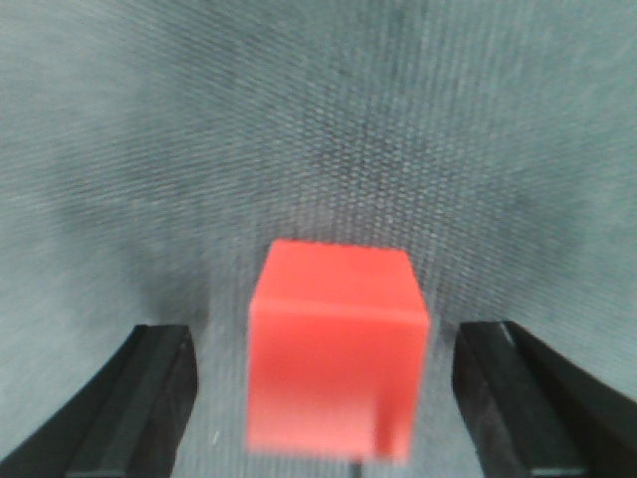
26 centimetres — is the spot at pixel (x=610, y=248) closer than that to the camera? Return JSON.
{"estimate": true}
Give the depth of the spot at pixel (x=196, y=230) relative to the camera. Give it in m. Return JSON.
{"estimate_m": 0.110}
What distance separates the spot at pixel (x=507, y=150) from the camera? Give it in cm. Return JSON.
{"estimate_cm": 10.1}
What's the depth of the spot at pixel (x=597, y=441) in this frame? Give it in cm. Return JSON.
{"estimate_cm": 7.1}
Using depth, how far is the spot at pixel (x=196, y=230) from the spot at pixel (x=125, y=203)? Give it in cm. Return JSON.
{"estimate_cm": 1.6}
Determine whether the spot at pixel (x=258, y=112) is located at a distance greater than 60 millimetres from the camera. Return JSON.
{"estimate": true}
